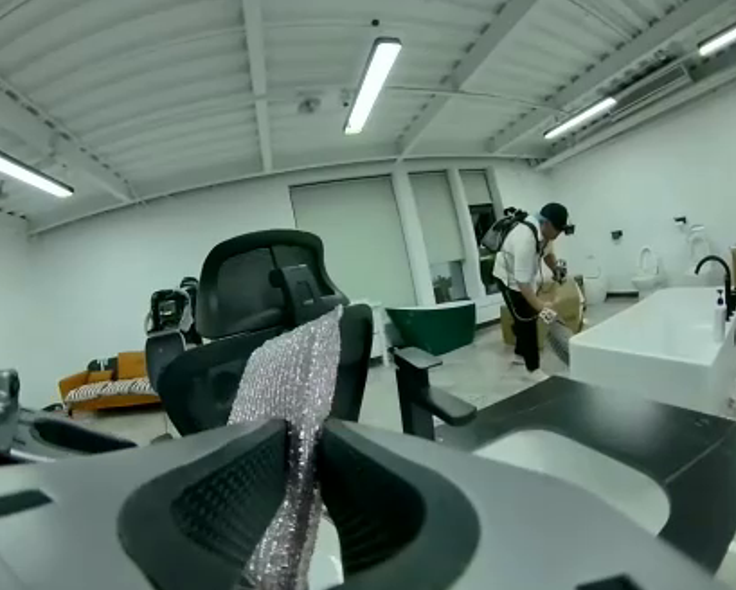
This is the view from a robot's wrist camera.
<question>Depth reading at the spot at pixel 472,241? No need to be exact.</question>
<answer>430 cm or so.</answer>
<question>which one closer to camera, the spot at pixel 188,186 or the spot at pixel 396,51?</question>
<answer>Closer: the spot at pixel 396,51</answer>
<question>ok so the spot at pixel 67,321 and the spot at pixel 522,459, which one is further away from the camera in this shot</question>
<answer>The spot at pixel 67,321 is further away.</answer>
